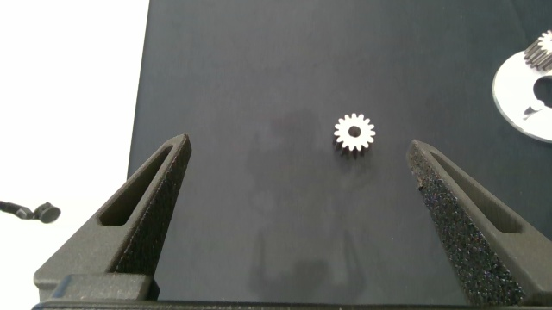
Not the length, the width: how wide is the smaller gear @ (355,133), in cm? 5.1 centimeters
